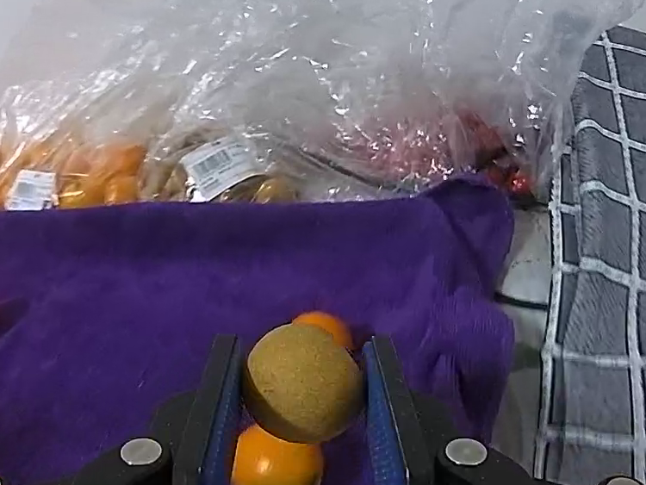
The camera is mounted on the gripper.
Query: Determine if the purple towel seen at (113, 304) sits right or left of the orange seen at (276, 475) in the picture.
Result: Left.
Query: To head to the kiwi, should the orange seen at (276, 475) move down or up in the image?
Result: Up.
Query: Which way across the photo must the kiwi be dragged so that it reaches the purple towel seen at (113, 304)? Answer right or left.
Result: Left.
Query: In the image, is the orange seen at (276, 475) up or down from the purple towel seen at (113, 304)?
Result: Down.
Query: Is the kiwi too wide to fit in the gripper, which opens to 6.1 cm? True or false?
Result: False.
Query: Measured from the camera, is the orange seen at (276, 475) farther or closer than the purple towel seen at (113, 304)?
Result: Closer.
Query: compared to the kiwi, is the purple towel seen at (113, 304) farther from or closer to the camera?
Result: Farther.
